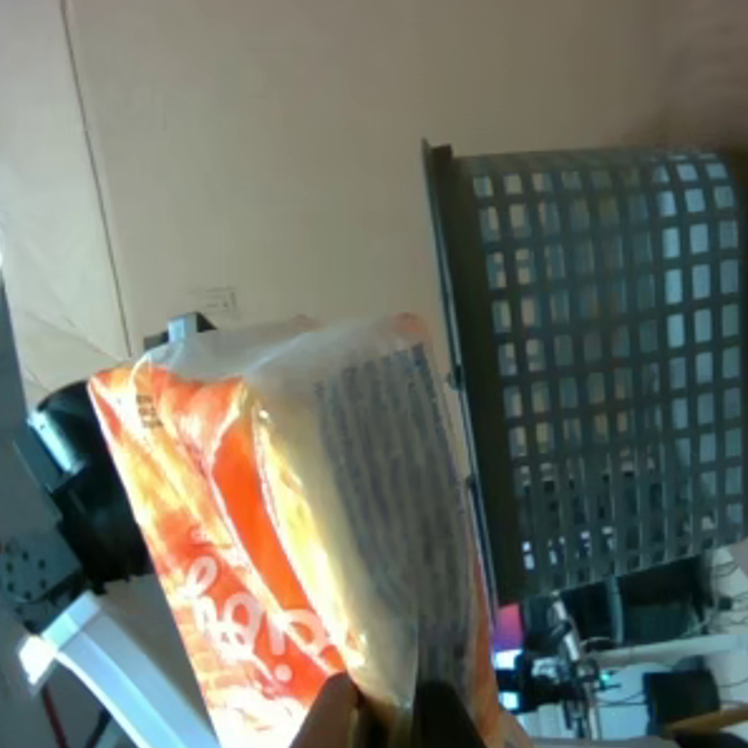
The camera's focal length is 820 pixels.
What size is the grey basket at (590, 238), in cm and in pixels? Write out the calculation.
Actual size ≈ 36.7 cm
Opposite edges: (580, 153), (638, 570)
Apparent size = √((638 - 580)² + (570 - 153)²) = 421 px
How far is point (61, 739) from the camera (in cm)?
334.3
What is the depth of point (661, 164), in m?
0.64
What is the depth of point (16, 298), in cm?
103.7
